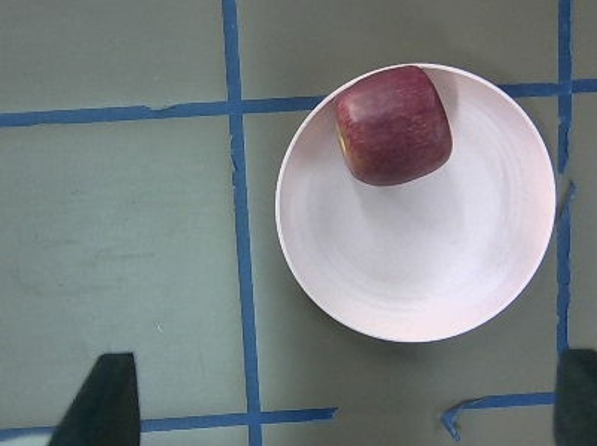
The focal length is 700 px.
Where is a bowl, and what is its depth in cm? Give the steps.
Position in the image: (417, 262)
Edges: (276, 202), (554, 202)
Span in the image = 554 - 276 = 278 px
True span ~ 19.6 cm
Depth = focal length * true span / span in the image = 700 * 19.6 / 278 = 49.4 cm
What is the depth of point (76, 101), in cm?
49.6
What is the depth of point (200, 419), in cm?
53.3
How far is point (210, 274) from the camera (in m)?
0.516
